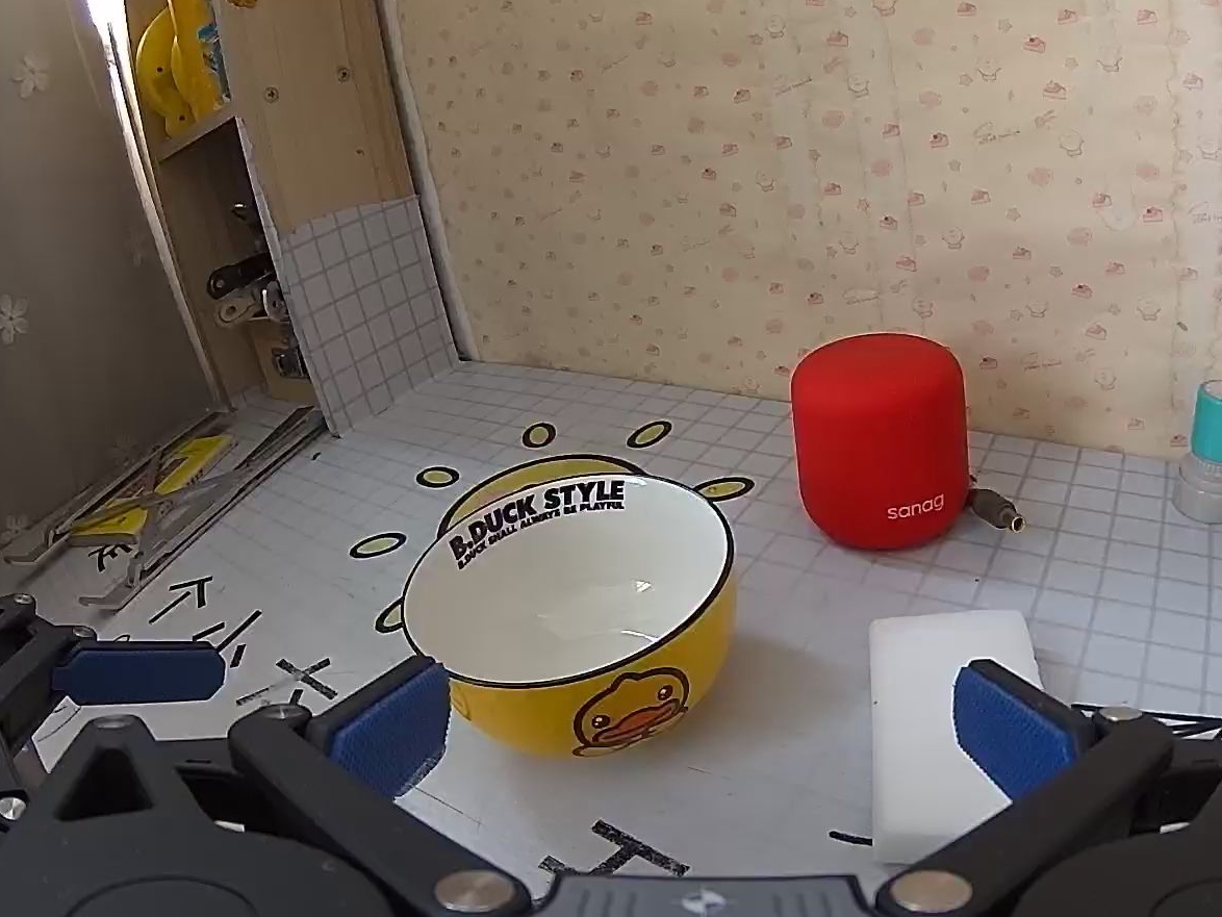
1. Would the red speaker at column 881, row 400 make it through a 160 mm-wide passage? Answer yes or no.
yes
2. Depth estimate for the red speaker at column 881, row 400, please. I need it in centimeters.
approximately 30.9 cm
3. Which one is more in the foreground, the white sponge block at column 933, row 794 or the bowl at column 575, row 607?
the white sponge block
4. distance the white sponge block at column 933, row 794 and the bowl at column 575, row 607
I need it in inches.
approximately 6.2 in
